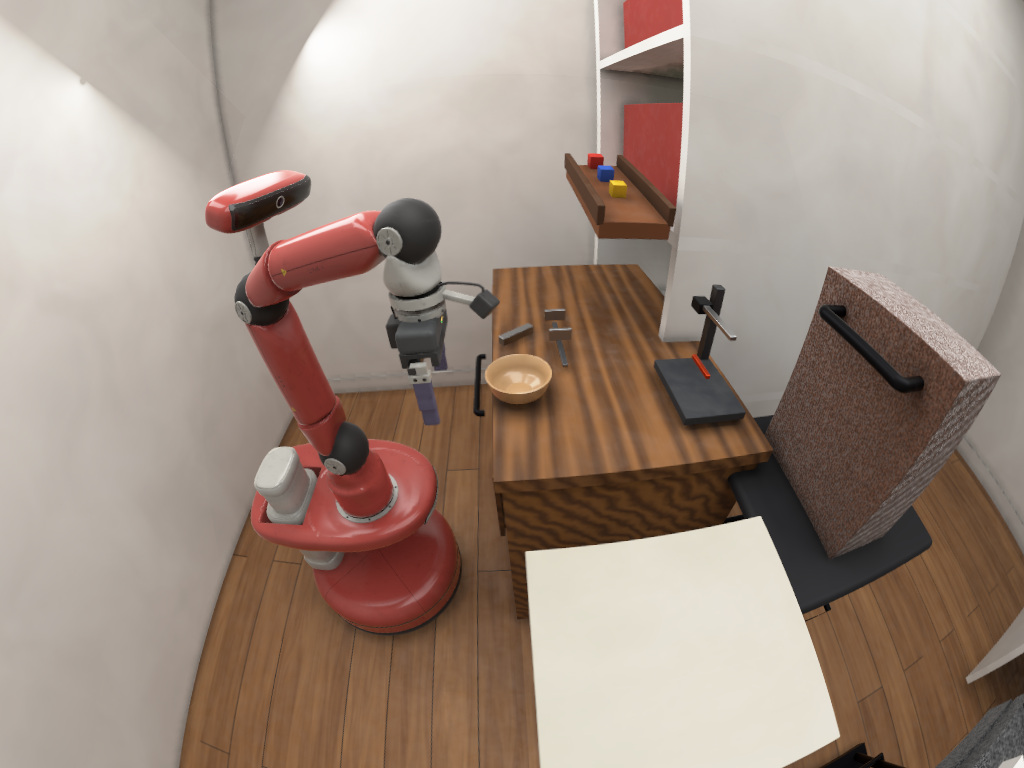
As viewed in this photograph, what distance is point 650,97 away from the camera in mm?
1065

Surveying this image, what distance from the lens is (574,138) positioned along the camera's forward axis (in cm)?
127.6

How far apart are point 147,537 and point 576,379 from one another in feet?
4.361

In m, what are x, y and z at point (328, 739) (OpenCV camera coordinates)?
(-0.520, 1.008, 0.708)

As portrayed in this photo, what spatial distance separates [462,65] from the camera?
1085 millimetres

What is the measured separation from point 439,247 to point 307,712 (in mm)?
1736

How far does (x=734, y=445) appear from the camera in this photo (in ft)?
2.024

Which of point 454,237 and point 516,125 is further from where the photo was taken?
point 454,237

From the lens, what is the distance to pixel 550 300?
1.072 meters

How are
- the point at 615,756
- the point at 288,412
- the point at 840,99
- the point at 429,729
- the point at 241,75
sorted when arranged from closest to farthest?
the point at 615,756 < the point at 840,99 < the point at 429,729 < the point at 241,75 < the point at 288,412

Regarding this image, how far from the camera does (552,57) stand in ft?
3.529

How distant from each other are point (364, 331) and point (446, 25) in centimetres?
136.6

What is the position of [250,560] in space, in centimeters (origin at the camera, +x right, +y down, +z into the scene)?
(-99.8, 67.3, 117.2)

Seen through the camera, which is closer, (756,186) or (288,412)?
(756,186)

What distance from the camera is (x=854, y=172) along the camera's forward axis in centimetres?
59.2

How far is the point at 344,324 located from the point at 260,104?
3.556 feet

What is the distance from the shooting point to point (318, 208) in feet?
4.527

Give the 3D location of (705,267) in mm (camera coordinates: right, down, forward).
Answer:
(423, -254, 767)

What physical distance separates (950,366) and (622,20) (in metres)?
1.362

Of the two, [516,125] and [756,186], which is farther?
[516,125]

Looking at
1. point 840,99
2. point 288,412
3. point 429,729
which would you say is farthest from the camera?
point 288,412

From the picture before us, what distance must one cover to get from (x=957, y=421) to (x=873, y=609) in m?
1.177

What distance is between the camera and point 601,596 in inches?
15.09
